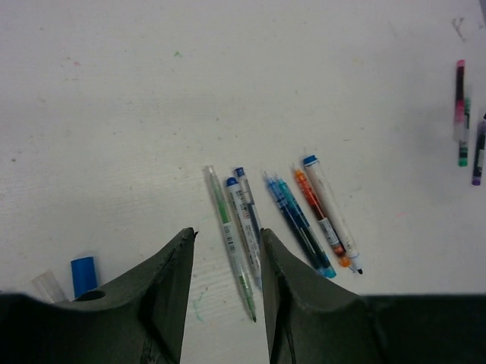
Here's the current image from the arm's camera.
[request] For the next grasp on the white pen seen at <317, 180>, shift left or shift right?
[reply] right
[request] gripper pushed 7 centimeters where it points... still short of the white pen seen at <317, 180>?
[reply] yes
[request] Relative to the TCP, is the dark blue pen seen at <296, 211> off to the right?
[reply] yes
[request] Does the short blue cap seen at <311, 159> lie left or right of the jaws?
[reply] right
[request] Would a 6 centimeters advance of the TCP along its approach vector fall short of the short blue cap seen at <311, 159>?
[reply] yes
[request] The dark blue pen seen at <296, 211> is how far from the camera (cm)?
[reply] 29 centimeters
